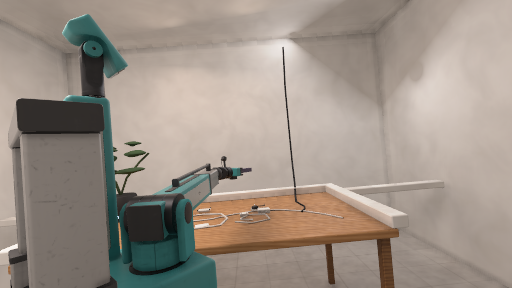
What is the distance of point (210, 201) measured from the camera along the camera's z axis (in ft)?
6.49

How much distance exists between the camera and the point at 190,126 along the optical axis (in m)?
3.10

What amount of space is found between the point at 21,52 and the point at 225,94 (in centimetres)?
211.1

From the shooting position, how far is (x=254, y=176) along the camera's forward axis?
3.11m

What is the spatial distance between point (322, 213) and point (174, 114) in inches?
92.69

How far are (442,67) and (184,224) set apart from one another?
2.57m

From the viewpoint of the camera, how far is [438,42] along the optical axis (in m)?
2.19

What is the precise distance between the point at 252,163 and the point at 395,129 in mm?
1793

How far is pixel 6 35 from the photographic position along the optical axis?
90.86 inches

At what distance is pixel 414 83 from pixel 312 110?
1129 mm

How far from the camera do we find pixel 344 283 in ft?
6.45

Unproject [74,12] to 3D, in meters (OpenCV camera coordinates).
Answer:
(-1.690, -1.224, 2.255)

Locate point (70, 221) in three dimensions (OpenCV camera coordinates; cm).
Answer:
(-29.4, 12.3, 38.4)

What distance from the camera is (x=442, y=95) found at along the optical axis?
2194 mm

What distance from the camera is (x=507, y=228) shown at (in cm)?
172.4

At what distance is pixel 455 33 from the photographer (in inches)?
79.20

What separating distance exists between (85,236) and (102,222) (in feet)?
0.10

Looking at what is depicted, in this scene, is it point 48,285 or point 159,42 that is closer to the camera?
point 48,285

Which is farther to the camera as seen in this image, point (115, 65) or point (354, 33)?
point (354, 33)

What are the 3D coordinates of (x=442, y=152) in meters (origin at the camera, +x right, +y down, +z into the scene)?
(1.730, 0.079, 2.247)

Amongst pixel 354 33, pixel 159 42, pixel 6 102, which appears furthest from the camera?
pixel 354 33

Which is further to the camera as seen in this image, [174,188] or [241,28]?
[241,28]

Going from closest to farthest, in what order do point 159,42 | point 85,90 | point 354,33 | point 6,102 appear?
point 85,90 → point 6,102 → point 159,42 → point 354,33
